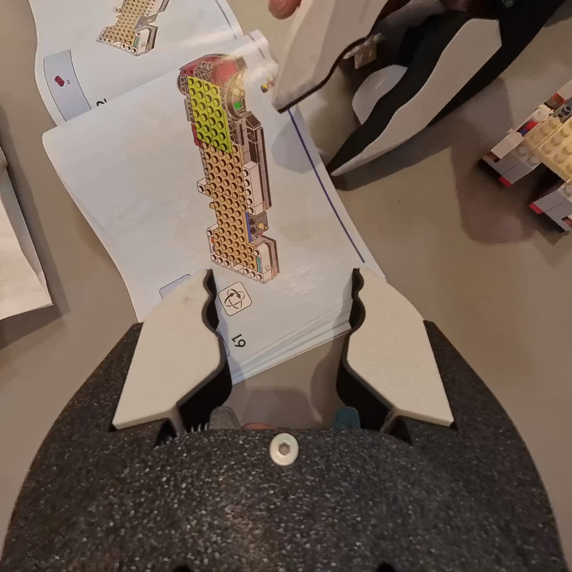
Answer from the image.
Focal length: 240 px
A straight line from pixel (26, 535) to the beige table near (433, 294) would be 0.17 metres long.
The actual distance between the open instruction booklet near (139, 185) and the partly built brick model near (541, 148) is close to 0.22 metres.
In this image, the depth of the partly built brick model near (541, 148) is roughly 0.13 metres.
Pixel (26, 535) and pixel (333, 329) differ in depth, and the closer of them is pixel (26, 535).
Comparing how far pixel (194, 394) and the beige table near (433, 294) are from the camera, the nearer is pixel (194, 394).
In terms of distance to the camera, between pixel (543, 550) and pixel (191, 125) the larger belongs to pixel (191, 125).
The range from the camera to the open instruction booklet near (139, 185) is 0.13 metres.
